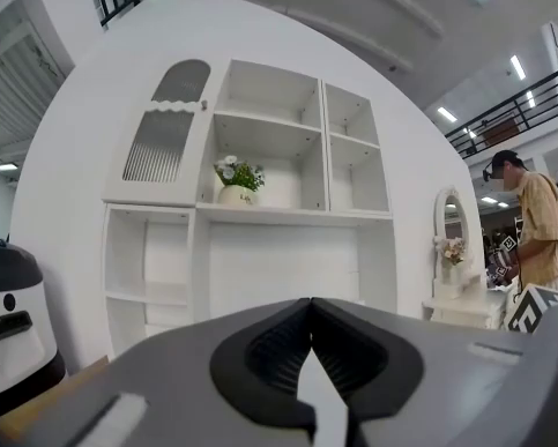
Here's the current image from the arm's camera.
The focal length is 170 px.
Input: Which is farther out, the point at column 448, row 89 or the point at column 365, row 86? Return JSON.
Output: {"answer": "point at column 448, row 89"}
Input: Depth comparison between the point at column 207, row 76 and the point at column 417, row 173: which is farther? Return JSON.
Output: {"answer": "point at column 417, row 173"}
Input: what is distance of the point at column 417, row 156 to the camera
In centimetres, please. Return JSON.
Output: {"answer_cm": 103.9}
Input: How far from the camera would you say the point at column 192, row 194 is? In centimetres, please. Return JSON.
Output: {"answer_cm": 45.2}
